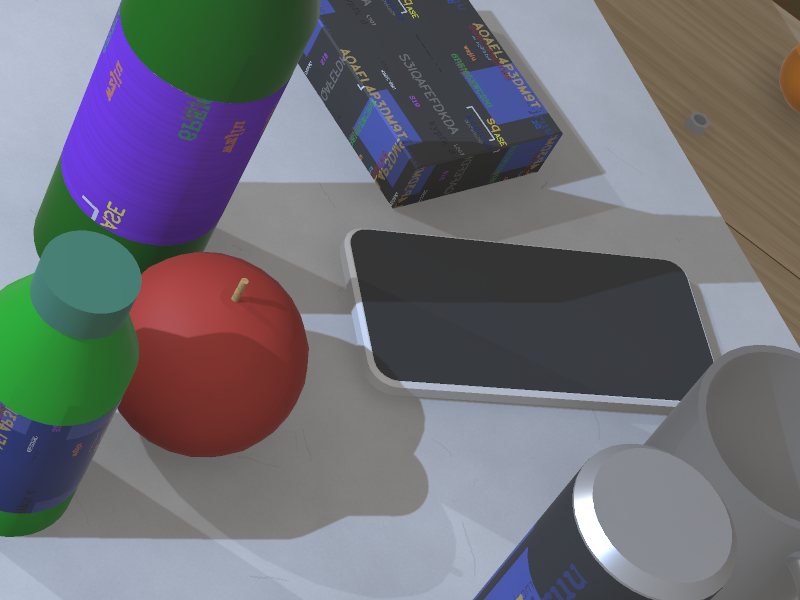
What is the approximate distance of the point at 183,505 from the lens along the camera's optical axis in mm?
703

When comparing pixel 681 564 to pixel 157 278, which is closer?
pixel 681 564

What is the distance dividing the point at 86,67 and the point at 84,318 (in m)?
0.23

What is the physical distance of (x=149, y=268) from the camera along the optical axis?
69.9 centimetres

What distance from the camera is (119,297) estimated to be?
0.60 m

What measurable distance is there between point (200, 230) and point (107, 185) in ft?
0.13

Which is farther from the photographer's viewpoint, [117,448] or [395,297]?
[395,297]

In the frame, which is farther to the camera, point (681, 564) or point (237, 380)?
point (237, 380)

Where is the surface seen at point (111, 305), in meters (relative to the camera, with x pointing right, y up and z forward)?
(-0.083, -0.002, 0.599)

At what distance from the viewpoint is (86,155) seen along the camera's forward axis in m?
0.70

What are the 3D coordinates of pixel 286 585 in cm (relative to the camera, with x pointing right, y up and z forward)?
(-3.8, -9.6, 70.0)

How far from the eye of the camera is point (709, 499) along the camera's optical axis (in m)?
0.61

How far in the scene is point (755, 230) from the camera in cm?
187.4

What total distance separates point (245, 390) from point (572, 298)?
190 millimetres

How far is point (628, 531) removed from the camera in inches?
23.29

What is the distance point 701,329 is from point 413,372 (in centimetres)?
13.7

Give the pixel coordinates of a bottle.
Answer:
(61, 372)

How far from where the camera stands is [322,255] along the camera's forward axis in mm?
795
